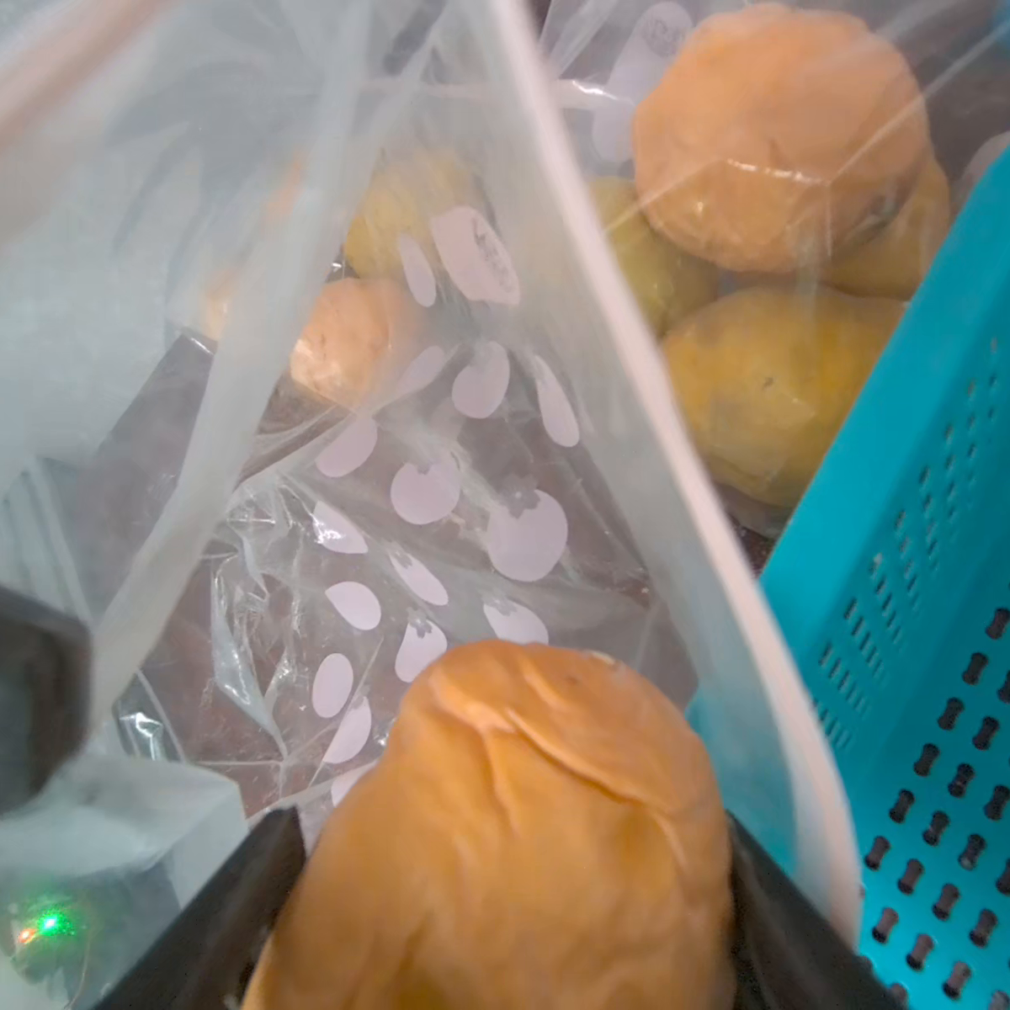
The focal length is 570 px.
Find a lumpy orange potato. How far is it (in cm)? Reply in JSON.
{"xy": [522, 813], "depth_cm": 7.0}
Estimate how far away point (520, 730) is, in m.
0.076
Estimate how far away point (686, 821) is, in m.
0.073
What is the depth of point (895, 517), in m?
0.118
